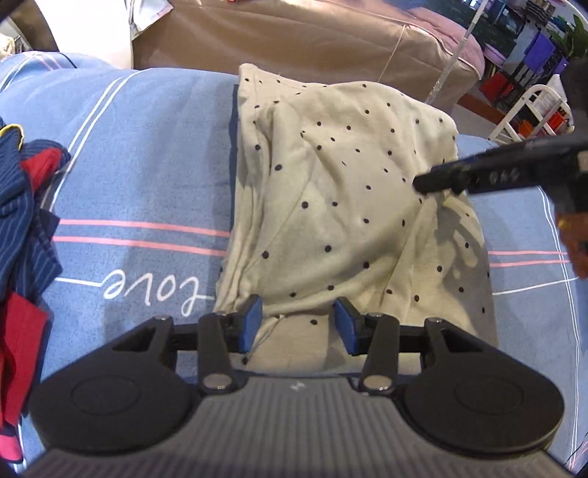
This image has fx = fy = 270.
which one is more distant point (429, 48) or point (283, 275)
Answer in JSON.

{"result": "point (429, 48)"}

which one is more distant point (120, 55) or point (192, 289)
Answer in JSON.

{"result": "point (120, 55)"}

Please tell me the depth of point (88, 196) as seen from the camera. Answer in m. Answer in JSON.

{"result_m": 0.17}

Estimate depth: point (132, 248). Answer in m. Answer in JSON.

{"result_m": 0.17}

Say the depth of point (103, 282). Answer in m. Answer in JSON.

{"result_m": 0.15}

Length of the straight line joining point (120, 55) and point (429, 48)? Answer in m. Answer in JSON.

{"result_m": 1.00}

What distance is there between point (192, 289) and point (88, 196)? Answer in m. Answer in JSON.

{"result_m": 0.12}

